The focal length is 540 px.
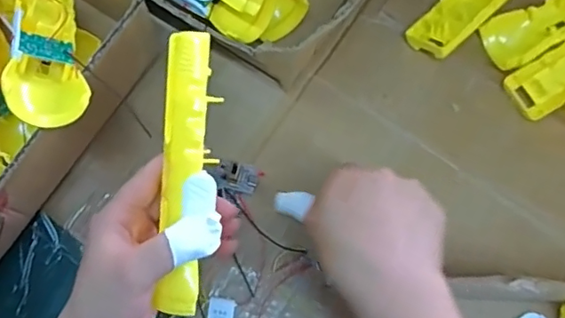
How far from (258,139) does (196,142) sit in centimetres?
15.1

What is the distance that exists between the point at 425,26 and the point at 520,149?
0.13 metres

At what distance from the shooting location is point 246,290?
419mm

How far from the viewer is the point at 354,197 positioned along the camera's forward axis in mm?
340

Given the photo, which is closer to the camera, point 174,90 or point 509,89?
point 174,90

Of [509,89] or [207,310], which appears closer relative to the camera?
[207,310]

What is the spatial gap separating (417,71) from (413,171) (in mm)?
90

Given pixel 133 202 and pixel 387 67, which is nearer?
pixel 133 202

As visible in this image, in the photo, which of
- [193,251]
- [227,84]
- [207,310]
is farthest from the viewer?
[227,84]

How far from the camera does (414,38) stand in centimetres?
48.7

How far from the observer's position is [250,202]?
1.425 feet

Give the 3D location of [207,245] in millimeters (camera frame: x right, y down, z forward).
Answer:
(-43, 49, 300)

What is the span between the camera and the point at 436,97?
0.48 meters

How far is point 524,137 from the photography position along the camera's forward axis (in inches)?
18.55

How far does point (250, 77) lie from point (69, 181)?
173 mm

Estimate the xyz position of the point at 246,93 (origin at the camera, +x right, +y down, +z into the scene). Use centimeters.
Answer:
(-3.2, -5.5, 45.9)

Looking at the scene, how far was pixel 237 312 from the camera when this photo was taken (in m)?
0.41

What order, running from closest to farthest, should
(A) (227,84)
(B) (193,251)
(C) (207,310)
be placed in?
(B) (193,251) < (C) (207,310) < (A) (227,84)

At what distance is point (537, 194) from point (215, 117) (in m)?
0.27

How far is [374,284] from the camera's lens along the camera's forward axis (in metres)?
0.31

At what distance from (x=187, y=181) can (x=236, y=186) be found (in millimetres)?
130

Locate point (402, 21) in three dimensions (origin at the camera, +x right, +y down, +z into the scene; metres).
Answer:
(0.102, -0.119, 0.494)

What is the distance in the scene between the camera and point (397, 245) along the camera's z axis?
317 mm
